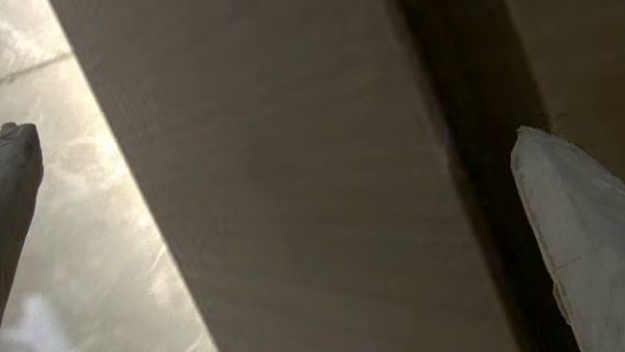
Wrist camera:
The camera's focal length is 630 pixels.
Check whether the distance from the camera to the spot at 3,92 is below 30 in. Format: JSON -> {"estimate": true}
Which is further off, the spot at 129,121 or the spot at 64,104? Format: JSON -> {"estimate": "spot at 64,104"}
distance camera the spot at 173,342
Use inches. A rough figure will do. Format: JSON -> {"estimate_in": 23}
Under 9 in from the camera, the spot at 66,210? Format: JSON -> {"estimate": false}
How far back from the lens is the spot at 1,19 (inches)? A rough figure will do. Format: JSON -> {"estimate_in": 21}
